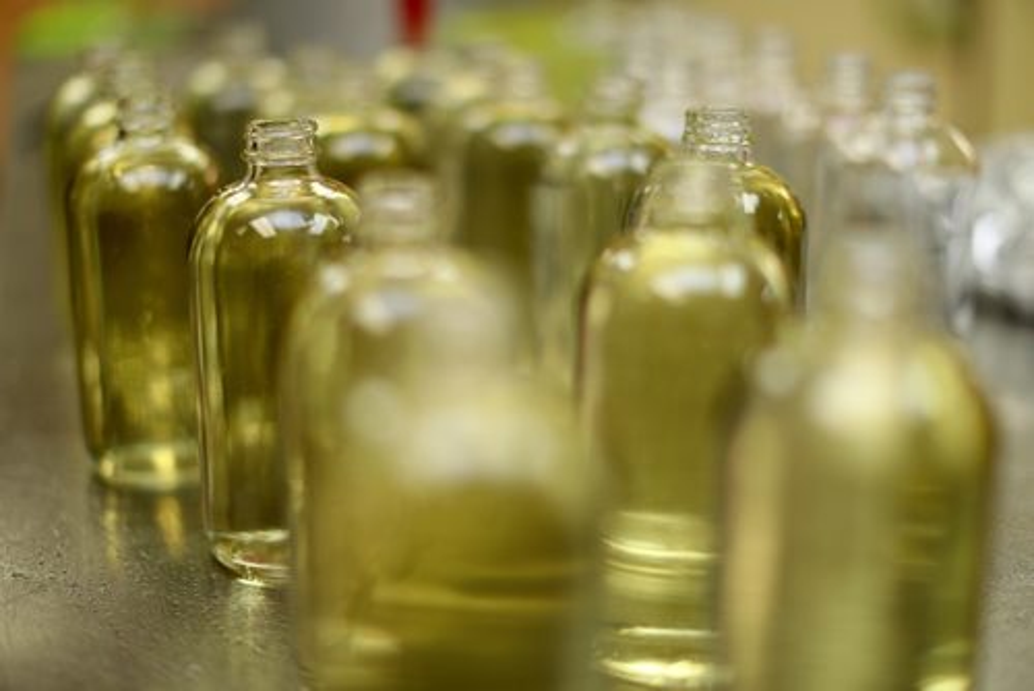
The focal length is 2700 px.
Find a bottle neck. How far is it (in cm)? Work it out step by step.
Pixel: (280, 147)
Edge pixels: (245, 152), (315, 145)
Apparent span = sqrt((315 - 245)^2 + (152 - 145)^2) = 70 px
Actual span: about 2.6 cm
Depth = focal length * actual span / apparent span = 2700 * 2.6 / 70 = 100.3 cm
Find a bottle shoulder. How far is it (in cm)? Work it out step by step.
Pixel: (689, 265)
Edge pixels: (596, 261), (778, 269)
Apparent span = sqrt((778 - 596)^2 + (269 - 261)^2) = 182 px
Actual span: about 5.9 cm
Depth = focal length * actual span / apparent span = 2700 * 5.9 / 182 = 87.5 cm
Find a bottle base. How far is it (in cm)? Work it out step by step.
Pixel: (149, 466)
Edge pixels: (94, 468), (197, 464)
Apparent span = sqrt((197 - 94)^2 + (468 - 464)^2) = 103 px
Actual span: about 4.3 cm
Depth = focal length * actual span / apparent span = 2700 * 4.3 / 103 = 112.7 cm
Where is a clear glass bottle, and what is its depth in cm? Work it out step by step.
Pixel: (253, 327)
Edge pixels: (232, 567), (282, 121)
Apparent span = sqrt((282 - 232)^2 + (567 - 121)^2) = 449 px
Actual span: about 16.6 cm
Depth = focal length * actual span / apparent span = 2700 * 16.6 / 449 = 99.8 cm
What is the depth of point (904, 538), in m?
0.807
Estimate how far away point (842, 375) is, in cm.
79.6
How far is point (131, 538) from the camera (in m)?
1.041
